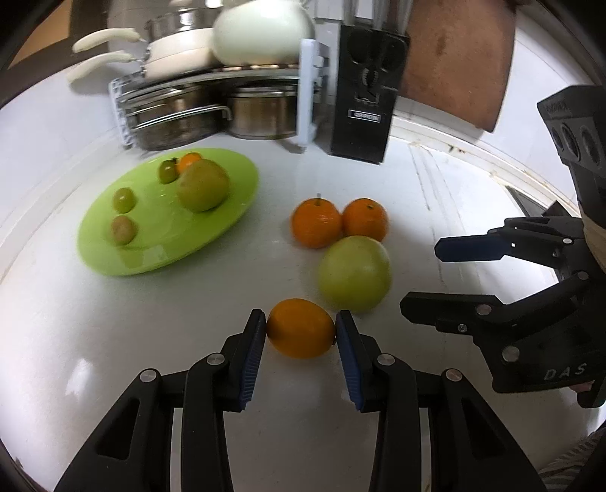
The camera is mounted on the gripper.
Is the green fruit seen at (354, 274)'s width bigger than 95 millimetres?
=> No
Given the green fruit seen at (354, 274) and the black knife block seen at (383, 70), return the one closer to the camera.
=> The green fruit
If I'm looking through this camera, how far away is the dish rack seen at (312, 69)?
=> 22.0 centimetres
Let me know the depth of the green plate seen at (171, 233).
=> 18.9 centimetres
